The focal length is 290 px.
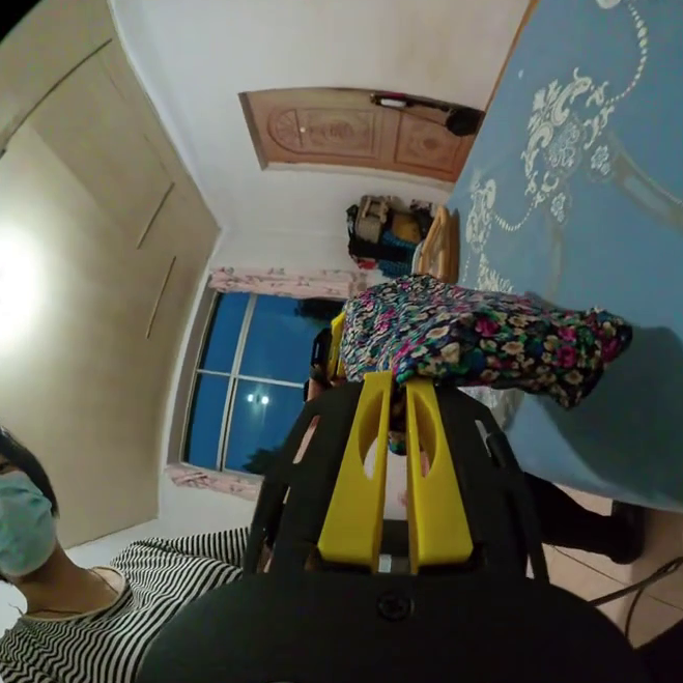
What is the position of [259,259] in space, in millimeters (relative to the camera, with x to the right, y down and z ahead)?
(-1749, -1730, 6050)

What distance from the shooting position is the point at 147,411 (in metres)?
4.855

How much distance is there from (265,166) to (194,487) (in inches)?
229.95

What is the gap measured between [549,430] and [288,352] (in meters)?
5.492

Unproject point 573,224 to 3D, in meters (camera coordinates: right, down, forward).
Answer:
(0.489, -0.281, 0.484)

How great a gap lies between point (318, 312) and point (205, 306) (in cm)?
255.7

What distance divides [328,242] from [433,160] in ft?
8.984

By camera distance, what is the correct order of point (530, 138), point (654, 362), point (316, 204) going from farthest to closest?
point (316, 204) → point (530, 138) → point (654, 362)

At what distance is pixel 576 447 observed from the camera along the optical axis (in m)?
0.380

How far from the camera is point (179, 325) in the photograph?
5.680 m

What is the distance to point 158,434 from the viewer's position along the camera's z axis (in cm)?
510.0

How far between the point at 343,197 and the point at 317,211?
66.0 centimetres

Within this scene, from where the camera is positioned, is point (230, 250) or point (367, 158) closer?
point (367, 158)

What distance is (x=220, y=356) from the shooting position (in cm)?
601.7

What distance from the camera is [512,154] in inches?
32.34

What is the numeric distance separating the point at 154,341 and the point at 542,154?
19.664ft

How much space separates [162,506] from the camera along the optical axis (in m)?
4.843

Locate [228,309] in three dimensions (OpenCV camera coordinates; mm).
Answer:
(-2486, -738, 6272)

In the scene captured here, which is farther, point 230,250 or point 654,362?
point 230,250

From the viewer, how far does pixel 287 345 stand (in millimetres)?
5806

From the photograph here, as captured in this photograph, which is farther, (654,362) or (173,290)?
(173,290)

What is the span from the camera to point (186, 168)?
15.546 feet

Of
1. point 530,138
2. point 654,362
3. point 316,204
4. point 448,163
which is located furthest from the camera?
point 316,204
